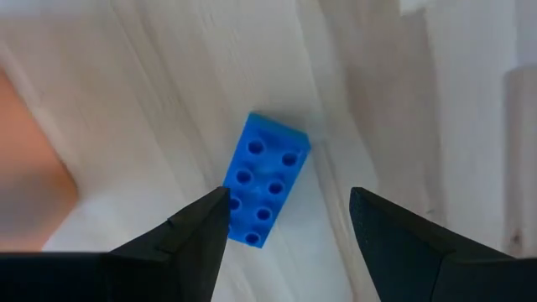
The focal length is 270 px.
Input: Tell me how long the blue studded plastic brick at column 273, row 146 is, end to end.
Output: 65 millimetres.
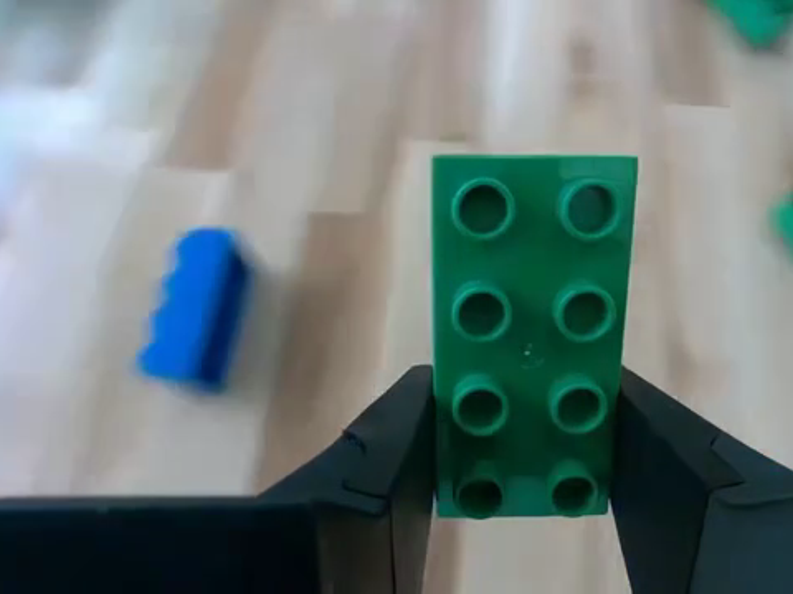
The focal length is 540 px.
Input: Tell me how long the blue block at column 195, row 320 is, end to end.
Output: 65 millimetres.
